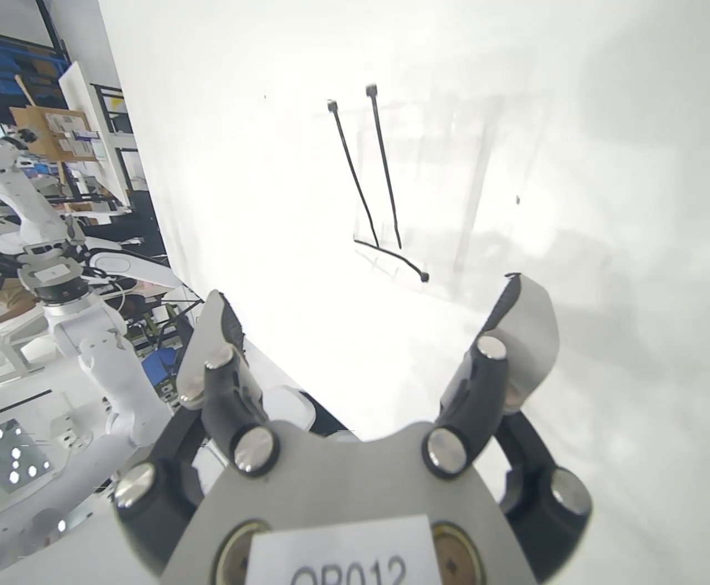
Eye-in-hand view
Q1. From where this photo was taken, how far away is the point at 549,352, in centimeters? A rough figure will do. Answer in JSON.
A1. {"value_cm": 8}

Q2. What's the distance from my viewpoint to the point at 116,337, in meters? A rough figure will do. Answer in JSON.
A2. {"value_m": 0.57}

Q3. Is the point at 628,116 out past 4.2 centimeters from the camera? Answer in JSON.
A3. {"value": true}

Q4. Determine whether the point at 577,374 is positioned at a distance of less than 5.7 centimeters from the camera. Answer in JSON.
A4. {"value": false}

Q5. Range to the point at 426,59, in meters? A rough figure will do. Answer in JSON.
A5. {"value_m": 0.14}

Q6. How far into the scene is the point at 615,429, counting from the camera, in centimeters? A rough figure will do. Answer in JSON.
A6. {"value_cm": 13}

